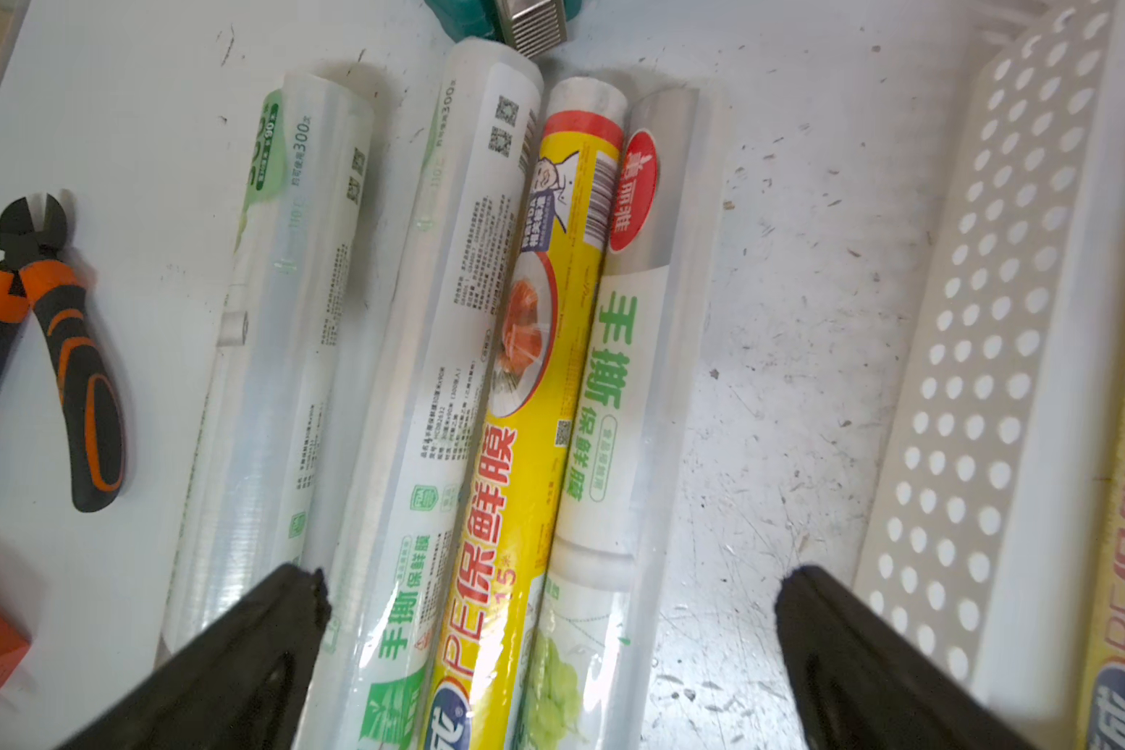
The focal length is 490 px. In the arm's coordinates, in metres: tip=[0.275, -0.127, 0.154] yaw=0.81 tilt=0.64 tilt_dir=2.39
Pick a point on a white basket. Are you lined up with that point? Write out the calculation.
White basket: pixel (979, 554)
Spot straight below the gripper: (552, 491)
Offset right in the picture ≈ 0.141 m
Offset up in the picture ≈ -0.013 m
Picture right, in the arm's axes = (cos(yaw), sin(yaw)) = (cos(0.81), sin(0.81)) = (0.689, 0.724)
Picture up, in the arm's axes = (-sin(yaw), cos(yaw)) = (-0.724, 0.689)
Move = offset right · picture right + offset up · picture up = 0.141 · (0.689, 0.724) + (-0.013) · (-0.724, 0.689) = (0.107, 0.093) m
Goal = tip + move = (0.275, -0.127) + (0.107, 0.093) = (0.382, -0.034) m
Distance to move = √(0.107² + 0.093²) = 0.142 m
Lined up (within 0.02 m)? 0.142 ≥ 0.02, so no
